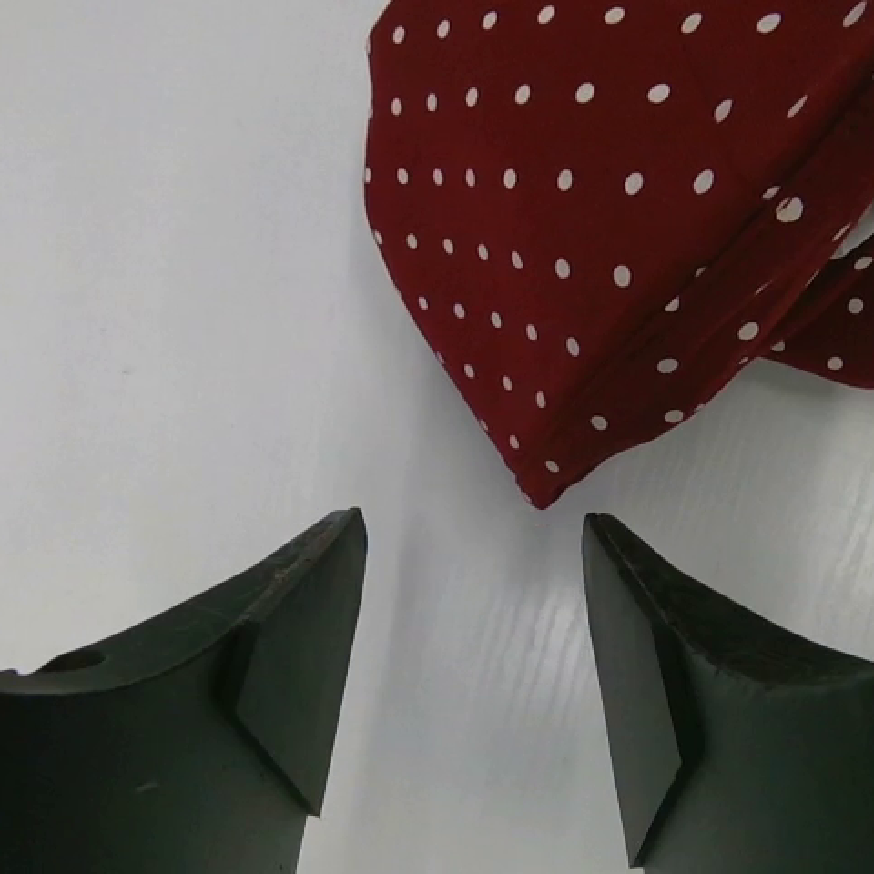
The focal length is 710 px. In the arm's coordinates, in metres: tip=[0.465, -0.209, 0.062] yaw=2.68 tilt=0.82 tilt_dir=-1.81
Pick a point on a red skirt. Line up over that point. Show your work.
Red skirt: pixel (640, 219)
Where the gripper would land: (512, 493)
Error right in the picture ≈ 0.035 m
Error up in the picture ≈ 0.055 m
Picture right, in the arm's axes = (cos(yaw), sin(yaw)) = (cos(2.68), sin(2.68)) = (-0.895, 0.445)
Picture up, in the arm's axes = (-sin(yaw), cos(yaw)) = (-0.445, -0.895)
Move = error right × picture right + error up × picture up = 0.035 × (-0.895, 0.445) + 0.055 × (-0.445, -0.895) = (-0.056, -0.034) m
Goal = tip + move = (0.465, -0.209) + (-0.056, -0.034) = (0.409, -0.243) m
Distance to move = √((-0.056)² + (-0.034)²) = 0.066 m
Lined up before moving (within 0.02 m)? 0.066 ≥ 0.02, so no
